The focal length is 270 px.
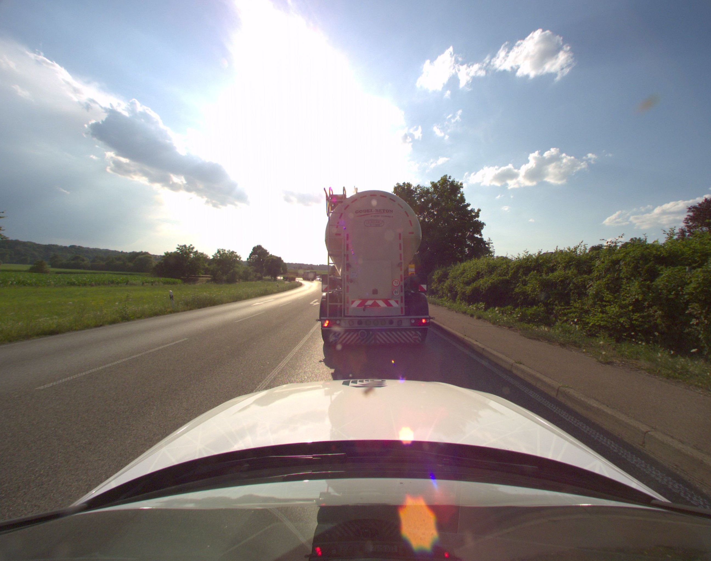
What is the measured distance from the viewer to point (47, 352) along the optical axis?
5.72 meters

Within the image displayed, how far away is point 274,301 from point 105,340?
12.5m

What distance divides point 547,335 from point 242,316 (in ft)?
35.2

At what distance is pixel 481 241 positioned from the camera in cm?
2546

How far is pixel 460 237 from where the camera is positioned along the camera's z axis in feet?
78.8

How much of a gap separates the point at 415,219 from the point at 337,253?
2138 mm

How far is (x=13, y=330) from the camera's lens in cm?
703

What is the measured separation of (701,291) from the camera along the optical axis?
4218 millimetres

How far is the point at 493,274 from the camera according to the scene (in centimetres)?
1063

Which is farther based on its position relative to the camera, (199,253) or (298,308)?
(199,253)

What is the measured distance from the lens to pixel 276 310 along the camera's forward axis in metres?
13.5

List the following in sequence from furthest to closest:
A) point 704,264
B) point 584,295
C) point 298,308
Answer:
point 298,308
point 584,295
point 704,264

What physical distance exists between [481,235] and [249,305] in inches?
823

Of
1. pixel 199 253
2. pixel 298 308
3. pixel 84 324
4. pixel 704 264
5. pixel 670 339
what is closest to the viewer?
pixel 704 264

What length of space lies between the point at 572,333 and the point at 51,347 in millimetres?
11707

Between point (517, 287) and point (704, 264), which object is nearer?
point (704, 264)

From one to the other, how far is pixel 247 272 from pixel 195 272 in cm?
1276

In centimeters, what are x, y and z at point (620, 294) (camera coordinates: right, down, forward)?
(555, 33, 568)

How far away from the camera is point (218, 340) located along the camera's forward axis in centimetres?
681

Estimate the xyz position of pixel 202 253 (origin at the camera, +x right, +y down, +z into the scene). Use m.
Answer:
(-44.11, -6.90, 74.01)

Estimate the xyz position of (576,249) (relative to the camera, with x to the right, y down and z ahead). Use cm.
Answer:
(706, -94, 871)

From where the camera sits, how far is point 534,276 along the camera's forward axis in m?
7.87

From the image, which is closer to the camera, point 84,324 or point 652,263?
point 652,263
